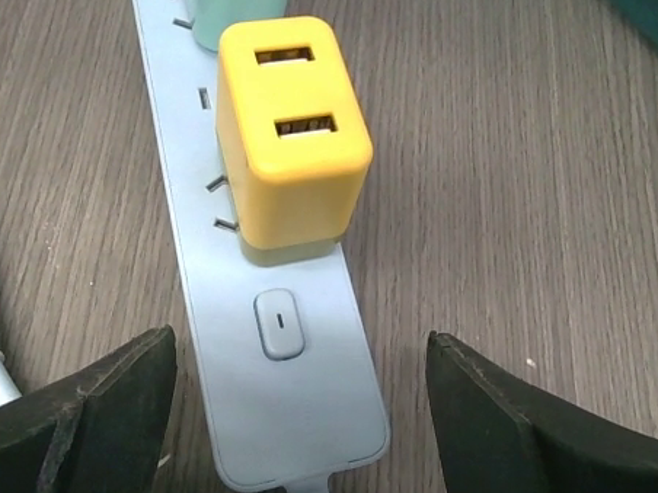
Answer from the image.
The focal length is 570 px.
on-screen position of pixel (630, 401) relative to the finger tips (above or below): below
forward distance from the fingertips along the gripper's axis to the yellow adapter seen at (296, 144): 0.8cm
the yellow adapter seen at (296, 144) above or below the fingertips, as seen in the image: above
